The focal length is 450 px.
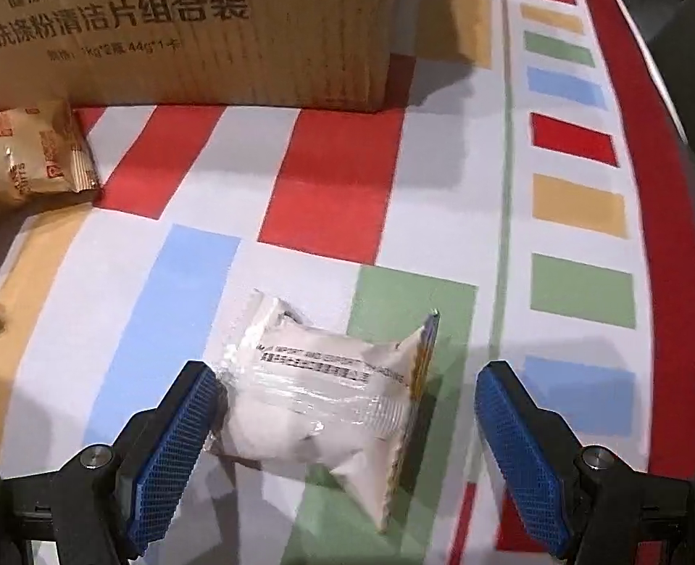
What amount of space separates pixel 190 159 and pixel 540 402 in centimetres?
15.4

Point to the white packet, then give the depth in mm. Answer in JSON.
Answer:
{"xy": [326, 399], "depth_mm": 99}

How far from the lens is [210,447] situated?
0.387 ft

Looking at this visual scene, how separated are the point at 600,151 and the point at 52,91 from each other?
0.851 ft

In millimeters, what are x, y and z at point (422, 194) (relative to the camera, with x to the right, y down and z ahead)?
(27, -31, 156)

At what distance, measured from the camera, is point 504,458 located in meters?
0.095

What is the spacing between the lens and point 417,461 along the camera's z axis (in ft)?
0.384

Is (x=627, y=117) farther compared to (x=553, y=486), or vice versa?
(x=627, y=117)

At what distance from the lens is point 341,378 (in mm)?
101

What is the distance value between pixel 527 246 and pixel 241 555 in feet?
0.436

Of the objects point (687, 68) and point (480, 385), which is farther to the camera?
point (687, 68)

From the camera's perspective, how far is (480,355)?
130mm

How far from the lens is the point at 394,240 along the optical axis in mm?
148

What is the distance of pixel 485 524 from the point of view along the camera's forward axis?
0.353 ft

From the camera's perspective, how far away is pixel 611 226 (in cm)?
14.9

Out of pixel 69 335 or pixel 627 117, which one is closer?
pixel 69 335

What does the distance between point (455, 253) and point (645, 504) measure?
99mm

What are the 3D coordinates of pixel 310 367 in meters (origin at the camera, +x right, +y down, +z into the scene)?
(-0.009, 0.020, 0.104)
